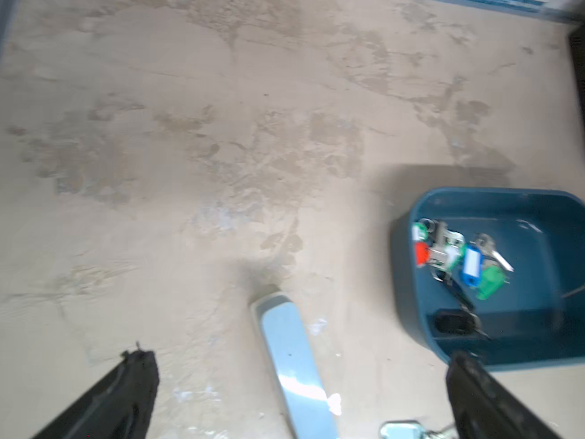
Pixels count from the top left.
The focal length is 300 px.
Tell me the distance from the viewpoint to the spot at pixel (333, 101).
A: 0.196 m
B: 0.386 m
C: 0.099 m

B: 0.386 m

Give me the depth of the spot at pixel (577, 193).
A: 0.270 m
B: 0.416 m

B: 0.416 m

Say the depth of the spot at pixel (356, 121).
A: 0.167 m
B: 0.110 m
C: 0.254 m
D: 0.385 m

D: 0.385 m

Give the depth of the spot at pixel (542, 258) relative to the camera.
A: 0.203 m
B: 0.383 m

B: 0.383 m

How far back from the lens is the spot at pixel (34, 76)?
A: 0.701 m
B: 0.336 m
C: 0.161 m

B: 0.336 m

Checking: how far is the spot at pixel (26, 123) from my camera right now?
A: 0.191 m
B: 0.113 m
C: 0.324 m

C: 0.324 m

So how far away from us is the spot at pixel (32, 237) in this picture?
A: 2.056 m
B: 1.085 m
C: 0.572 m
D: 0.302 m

D: 0.302 m

